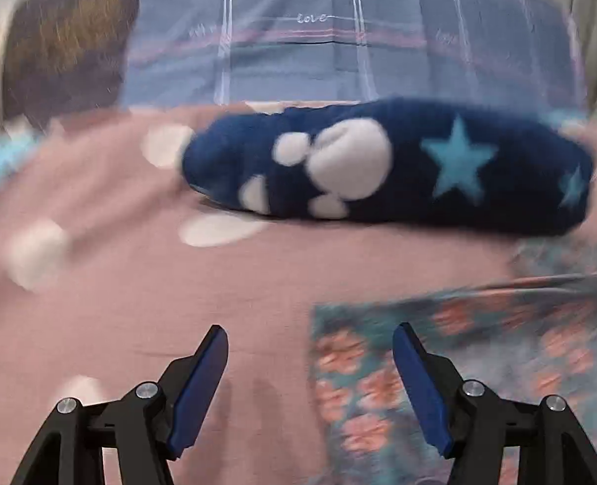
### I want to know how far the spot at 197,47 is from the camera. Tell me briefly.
0.548 m from the camera.

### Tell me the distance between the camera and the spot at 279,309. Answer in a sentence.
I'd say 0.164 m.

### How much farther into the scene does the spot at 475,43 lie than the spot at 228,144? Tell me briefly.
By about 0.353 m.

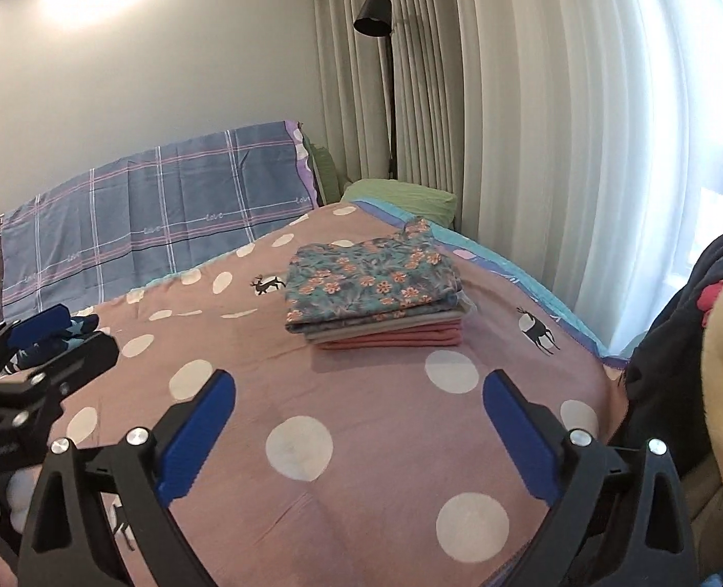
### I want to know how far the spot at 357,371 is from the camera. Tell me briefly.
0.356 m from the camera.

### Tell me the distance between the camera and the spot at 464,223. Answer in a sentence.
I'd say 1.014 m.

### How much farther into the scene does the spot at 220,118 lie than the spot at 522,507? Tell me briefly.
By about 0.957 m.

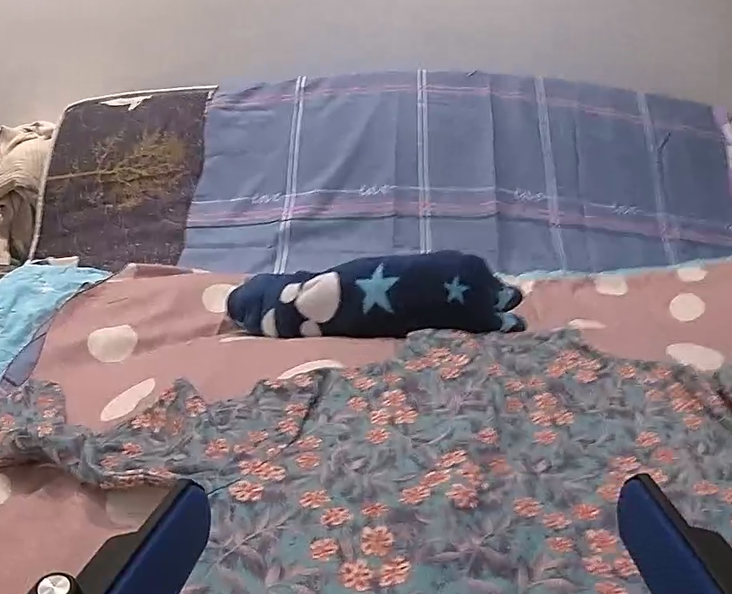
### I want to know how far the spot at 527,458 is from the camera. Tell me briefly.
0.327 m from the camera.

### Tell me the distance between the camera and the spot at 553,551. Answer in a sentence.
I'd say 0.233 m.

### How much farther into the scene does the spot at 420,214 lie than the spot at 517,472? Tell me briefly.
By about 0.770 m.

